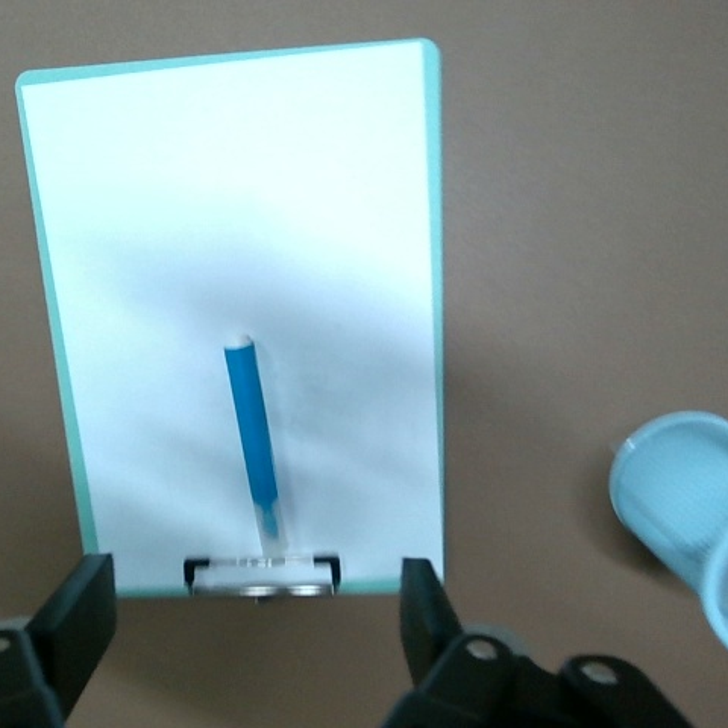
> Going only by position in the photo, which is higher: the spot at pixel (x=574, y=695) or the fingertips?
the fingertips
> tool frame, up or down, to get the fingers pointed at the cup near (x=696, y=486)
down
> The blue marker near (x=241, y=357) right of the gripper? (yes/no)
no
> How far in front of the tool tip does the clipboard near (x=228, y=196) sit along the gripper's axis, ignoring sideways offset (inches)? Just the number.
6.7
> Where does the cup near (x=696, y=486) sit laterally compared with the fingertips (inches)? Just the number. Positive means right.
9.2
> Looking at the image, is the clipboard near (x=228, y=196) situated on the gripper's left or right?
left
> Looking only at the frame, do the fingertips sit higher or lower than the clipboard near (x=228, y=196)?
lower
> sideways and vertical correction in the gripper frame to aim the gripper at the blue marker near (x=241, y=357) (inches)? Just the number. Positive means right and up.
[-0.8, 1.8]
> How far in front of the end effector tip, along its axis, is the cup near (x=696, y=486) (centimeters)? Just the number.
15.6
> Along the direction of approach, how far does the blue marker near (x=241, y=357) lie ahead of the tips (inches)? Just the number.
6.4
